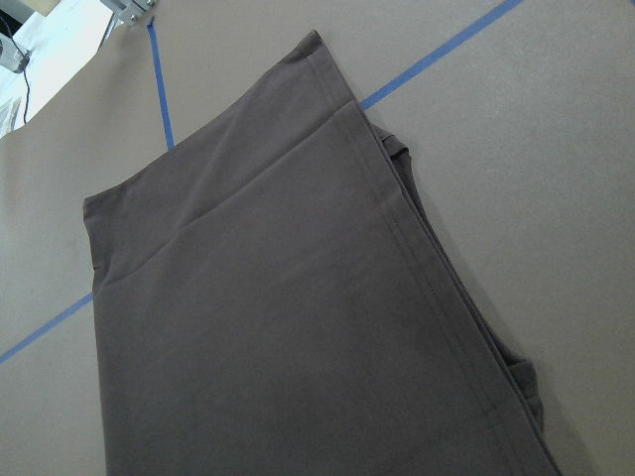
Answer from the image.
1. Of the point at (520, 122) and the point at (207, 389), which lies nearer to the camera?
the point at (520, 122)
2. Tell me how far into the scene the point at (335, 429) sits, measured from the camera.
30.2 centimeters
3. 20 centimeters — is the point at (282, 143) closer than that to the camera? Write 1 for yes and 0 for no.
0
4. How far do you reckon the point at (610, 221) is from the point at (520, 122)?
8.7 centimeters
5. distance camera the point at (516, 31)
32.6 centimeters
